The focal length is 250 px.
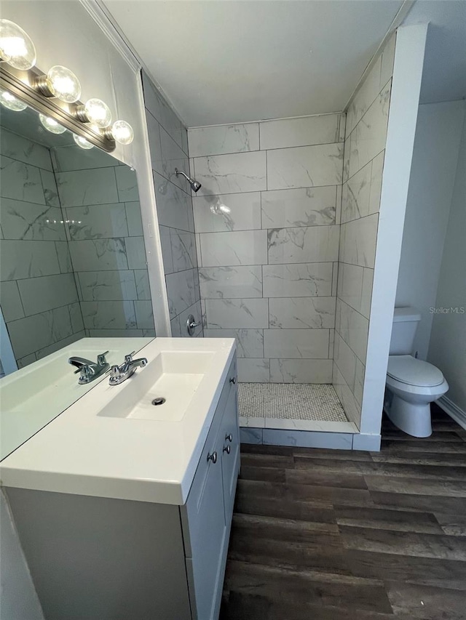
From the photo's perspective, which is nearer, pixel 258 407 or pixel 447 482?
pixel 447 482

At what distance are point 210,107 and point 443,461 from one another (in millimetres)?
2884

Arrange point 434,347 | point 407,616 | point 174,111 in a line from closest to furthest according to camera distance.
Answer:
point 407,616 < point 174,111 < point 434,347

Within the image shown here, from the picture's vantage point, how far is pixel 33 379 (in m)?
0.77

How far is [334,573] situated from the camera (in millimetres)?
1096

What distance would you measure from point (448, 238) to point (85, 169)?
2.60 metres

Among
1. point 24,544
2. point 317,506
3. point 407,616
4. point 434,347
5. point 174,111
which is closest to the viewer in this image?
point 24,544

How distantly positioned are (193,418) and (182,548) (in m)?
0.29

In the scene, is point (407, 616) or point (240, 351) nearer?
point (407, 616)

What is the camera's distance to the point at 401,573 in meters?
1.09

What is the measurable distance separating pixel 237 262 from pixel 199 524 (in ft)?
6.23

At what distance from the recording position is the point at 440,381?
5.73 feet

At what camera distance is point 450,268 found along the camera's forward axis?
204 centimetres

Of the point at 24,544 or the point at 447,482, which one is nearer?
the point at 24,544

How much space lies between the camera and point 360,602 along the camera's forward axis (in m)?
1.01

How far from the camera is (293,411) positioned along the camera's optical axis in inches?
80.4

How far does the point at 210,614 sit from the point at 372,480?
3.86 ft

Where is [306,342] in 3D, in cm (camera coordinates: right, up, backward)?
(70, -31, -236)

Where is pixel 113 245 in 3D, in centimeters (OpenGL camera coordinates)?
(-56, 30, -115)

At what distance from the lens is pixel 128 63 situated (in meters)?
1.28

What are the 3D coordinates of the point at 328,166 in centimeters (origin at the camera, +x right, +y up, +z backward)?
(77, 116, -201)

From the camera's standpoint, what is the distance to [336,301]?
2229mm

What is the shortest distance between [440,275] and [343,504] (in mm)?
1970
